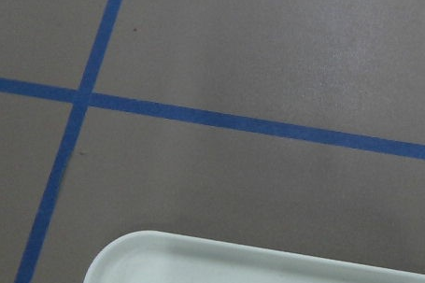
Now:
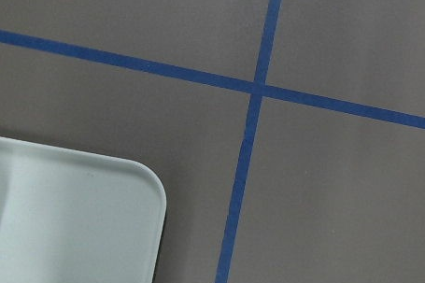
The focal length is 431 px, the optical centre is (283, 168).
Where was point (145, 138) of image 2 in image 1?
out of view
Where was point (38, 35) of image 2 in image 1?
[408, 139]
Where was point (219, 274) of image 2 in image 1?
out of view
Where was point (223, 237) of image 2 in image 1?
out of view
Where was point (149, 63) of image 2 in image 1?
out of view
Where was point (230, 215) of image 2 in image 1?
out of view
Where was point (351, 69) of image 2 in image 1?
out of view
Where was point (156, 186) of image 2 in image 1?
out of view
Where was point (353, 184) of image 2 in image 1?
out of view
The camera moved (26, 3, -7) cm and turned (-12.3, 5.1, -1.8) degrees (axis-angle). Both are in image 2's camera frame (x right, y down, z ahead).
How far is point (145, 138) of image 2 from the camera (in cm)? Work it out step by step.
Same point in image 1: out of view, so can't triangulate
Estimated depth ≈ 35.9 cm
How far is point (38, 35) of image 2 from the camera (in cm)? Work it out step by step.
Same point in image 1: (408, 139)
Lens distortion: small
Without the rotation = (408, 139) rotated by (12.3, -5.1, 1.8) degrees = (373, 48)
Parallax in x = 373 - 38 = 335 px
Pixels from centre = 373 - 283 = 90 px
Depth = (focal length · move right - pixels from centre · move ahead) / parallax = (431 · 26 - 90 · (-7)) / 335 = (11206 - (-630)) / 335 = 11836 / 335 = 35.3 cm
